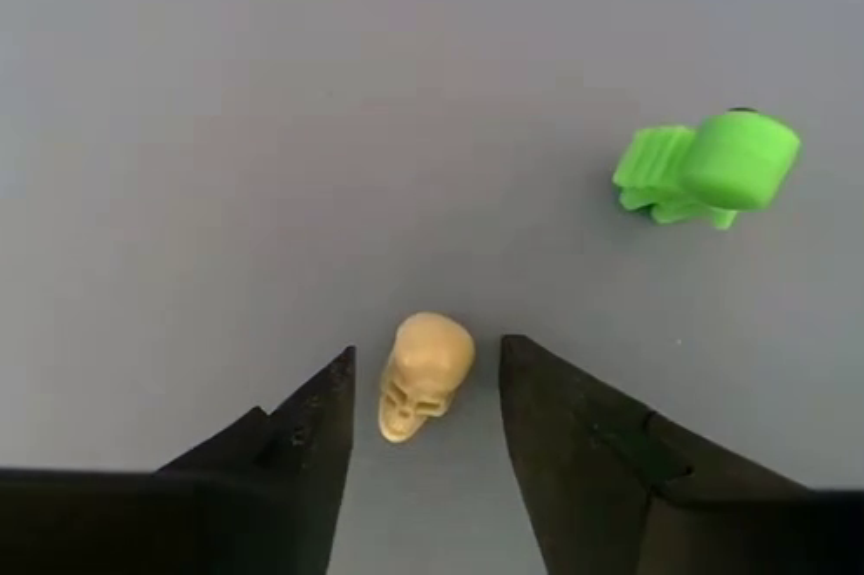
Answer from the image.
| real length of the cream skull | 1 in |
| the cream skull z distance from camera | 4 in |
